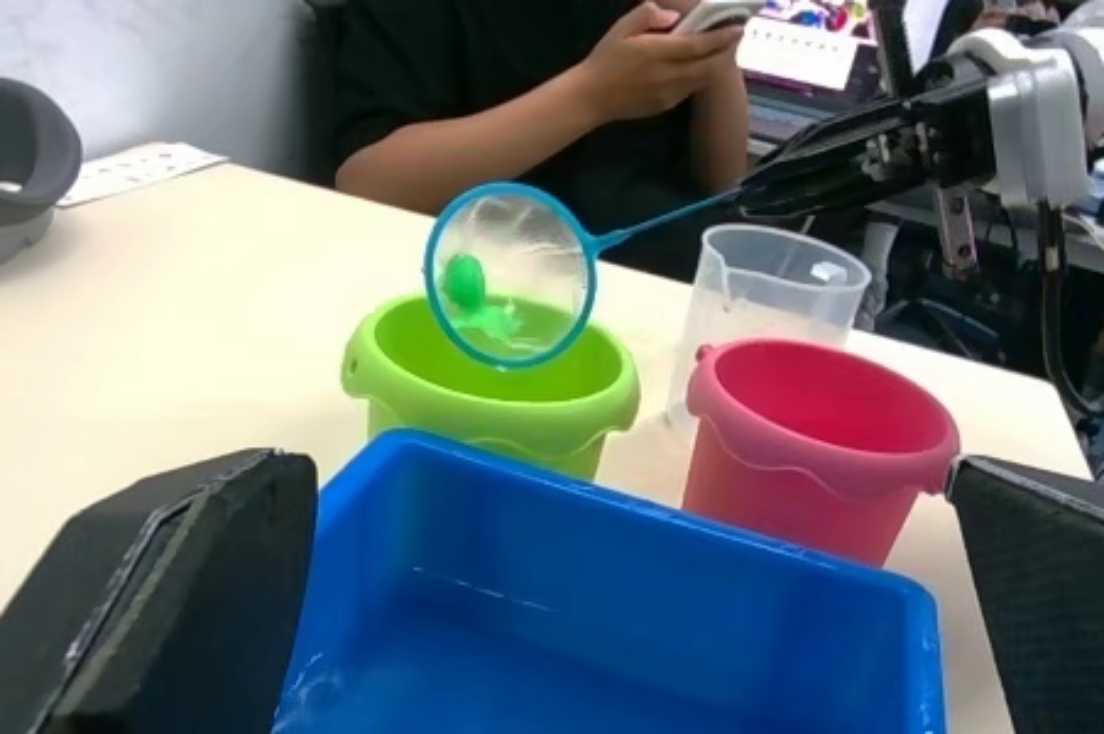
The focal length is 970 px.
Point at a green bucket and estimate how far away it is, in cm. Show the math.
Pixel: (547, 417)
Opposite edges: (345, 353), (635, 410)
Apparent size = sqrt((635 - 345)^2 + (410 - 353)^2) = 296 px
True size: about 11.5 cm
Distance = focal length * true size / apparent size = 970 * 11.5 / 296 = 37.7 cm
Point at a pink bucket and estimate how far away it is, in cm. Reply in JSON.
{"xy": [862, 466], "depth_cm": 36.9}
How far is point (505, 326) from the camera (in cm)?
41.9
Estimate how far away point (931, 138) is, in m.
0.39
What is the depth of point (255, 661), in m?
0.08
